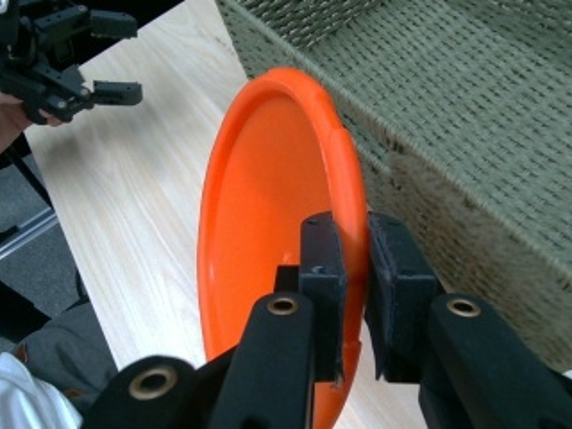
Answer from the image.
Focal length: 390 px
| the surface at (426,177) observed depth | 216 mm |
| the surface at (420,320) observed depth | 73 mm |
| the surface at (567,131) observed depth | 315 mm |
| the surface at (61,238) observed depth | 1377 mm |
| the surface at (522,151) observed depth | 318 mm |
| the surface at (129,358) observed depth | 329 mm |
